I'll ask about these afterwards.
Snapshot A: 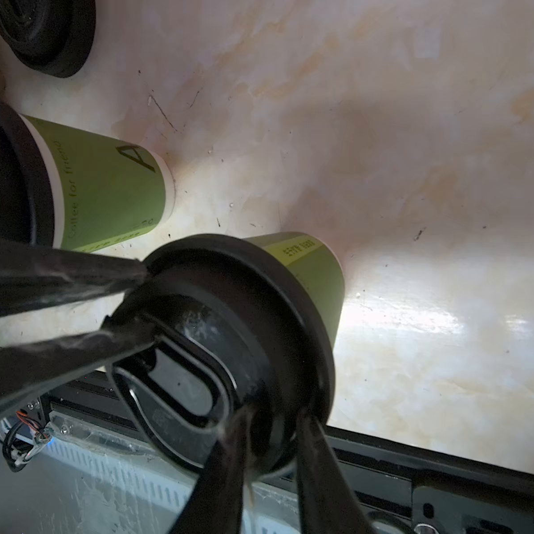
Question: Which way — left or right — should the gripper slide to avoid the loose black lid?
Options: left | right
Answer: right

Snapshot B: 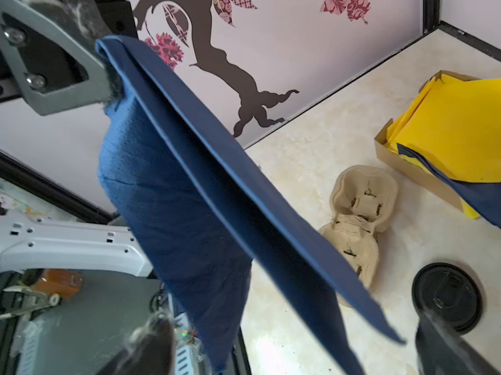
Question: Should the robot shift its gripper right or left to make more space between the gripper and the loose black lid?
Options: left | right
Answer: left

